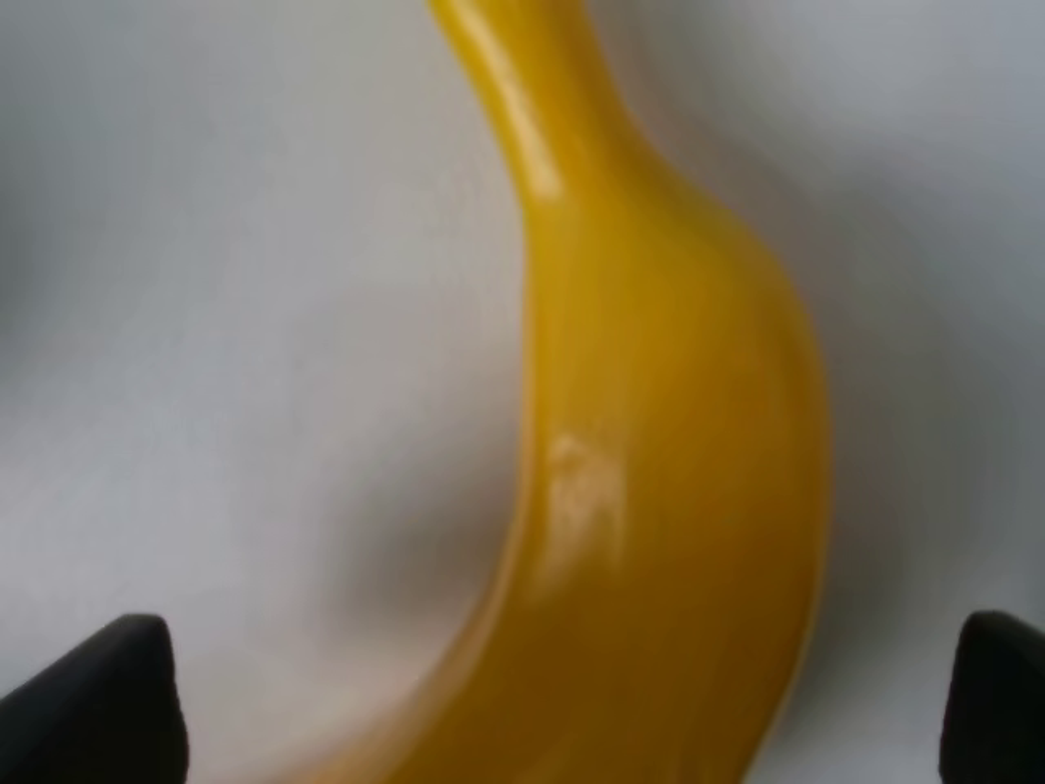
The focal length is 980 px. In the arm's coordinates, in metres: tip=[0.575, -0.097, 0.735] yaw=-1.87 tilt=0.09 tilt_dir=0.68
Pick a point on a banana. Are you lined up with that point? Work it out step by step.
Banana: pixel (688, 490)
Where the gripper would land: (557, 651)
Error right in the picture: about 0.015 m
Error up in the picture: about 0.021 m
Picture right, in the arm's axes = (cos(yaw), sin(yaw)) = (cos(-1.87), sin(-1.87)) = (-0.295, -0.956)
Picture up, in the arm's axes = (-sin(yaw), cos(yaw)) = (0.956, -0.295)
Move = error right * picture right + error up * picture up = 0.015 * (-0.295, -0.956) + 0.021 * (0.956, -0.295) = (0.016, -0.021) m
New position = tip + move = (0.575, -0.097) + (0.016, -0.021) = (0.591, -0.118) m
Length of the move = sqrt(0.016^2 + (-0.021)^2) = 0.026 m
Lined up (within 0.02 m)? 0.026 >= 0.02, so no
